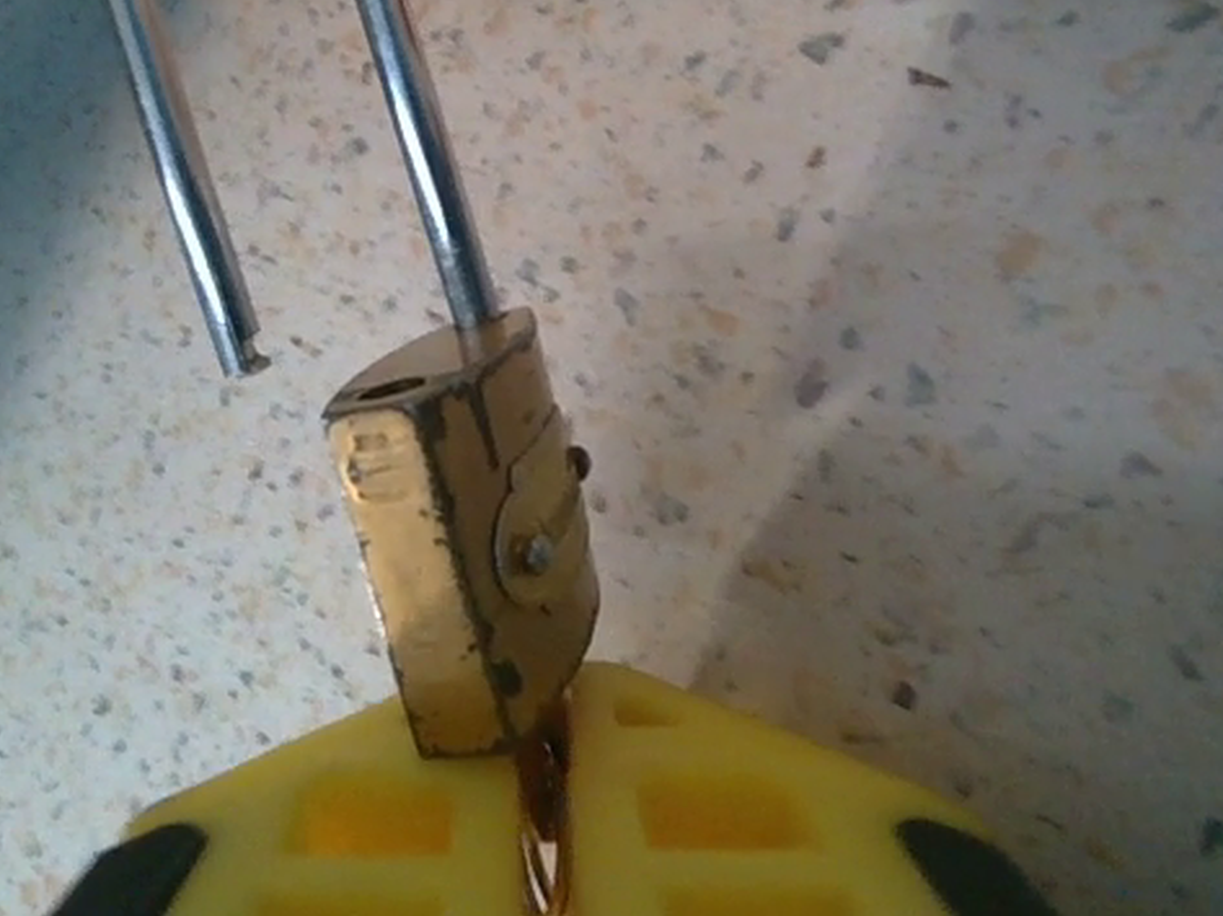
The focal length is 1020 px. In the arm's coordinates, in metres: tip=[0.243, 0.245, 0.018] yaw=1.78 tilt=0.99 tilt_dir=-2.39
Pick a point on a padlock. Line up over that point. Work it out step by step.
Padlock: at (464, 526)
Going straight down, the gripper lands at: (606, 715)
Gap right in the picture ~ 0.015 m (measured in the arm's xy plane; from this camera angle, the point appears left of the landing spot)
Gap up in the picture ~ 0.013 m
Picture right, in the arm's axes = (cos(yaw), sin(yaw)) = (cos(1.78), sin(1.78)) = (-0.208, 0.978)
Picture up, in the arm's axes = (-sin(yaw), cos(yaw)) = (-0.978, -0.208)
Move = gap right * picture right + gap up * picture up = 0.015 * (-0.208, 0.978) + 0.013 * (-0.978, -0.208) = (-0.016, 0.012) m
Goal = tip + move = (0.243, 0.245) + (-0.016, 0.012) = (0.227, 0.257) m
Distance to move = sqrt((-0.016)**2 + 0.012**2) = 0.02000 m
Lined up to begin with (within 0.02 m)? 0.02000 >= 0.02, so no
